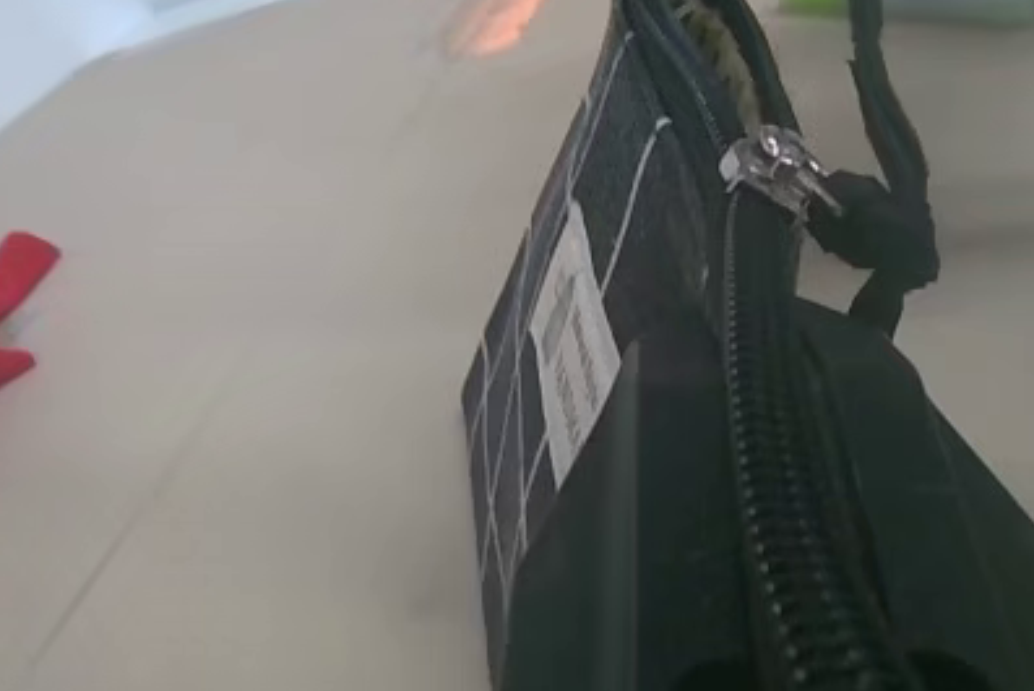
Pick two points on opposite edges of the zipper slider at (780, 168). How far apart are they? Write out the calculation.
True size ~ 1.0 cm
Endpoints: (731, 149), (827, 188)
Size in pixels = sqrt((827 - 731)**2 + (188 - 149)**2) = 104 px
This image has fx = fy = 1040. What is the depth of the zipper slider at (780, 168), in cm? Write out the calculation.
Distance = focal length * true size / size in pixels = 1040 * 1.0 / 104 = 10.0 cm
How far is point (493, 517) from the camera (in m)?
0.21
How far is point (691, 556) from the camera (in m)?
0.06
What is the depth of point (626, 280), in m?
0.14
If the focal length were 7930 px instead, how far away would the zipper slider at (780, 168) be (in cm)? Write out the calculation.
Distance = focal length * true size / size in pixels = 7930 * 1.0 / 104 = 76.2 cm
